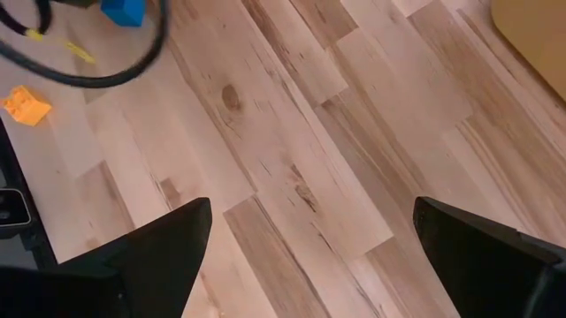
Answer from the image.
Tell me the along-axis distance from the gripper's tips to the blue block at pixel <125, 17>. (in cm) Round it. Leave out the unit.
26
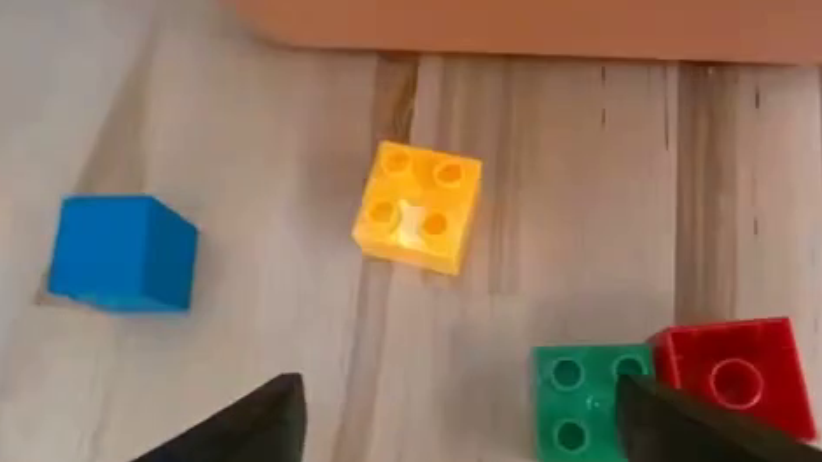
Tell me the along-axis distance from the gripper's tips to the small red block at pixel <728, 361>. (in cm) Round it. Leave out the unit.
4
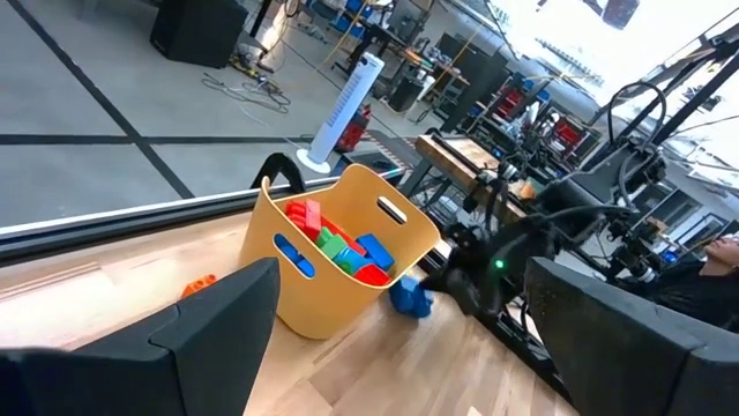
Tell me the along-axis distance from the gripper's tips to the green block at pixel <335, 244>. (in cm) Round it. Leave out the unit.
32
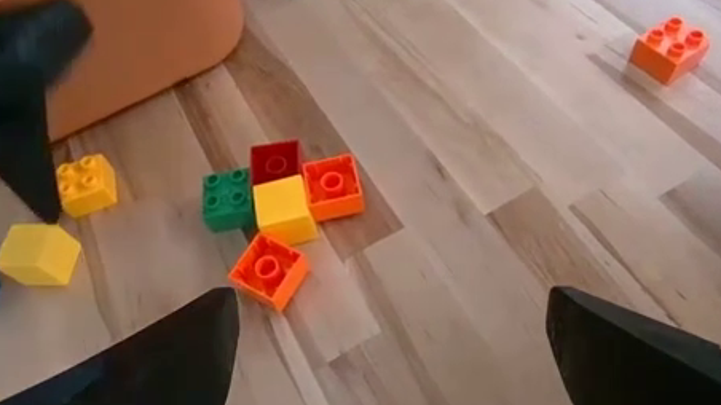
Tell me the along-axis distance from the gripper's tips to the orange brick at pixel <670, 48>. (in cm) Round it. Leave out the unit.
25
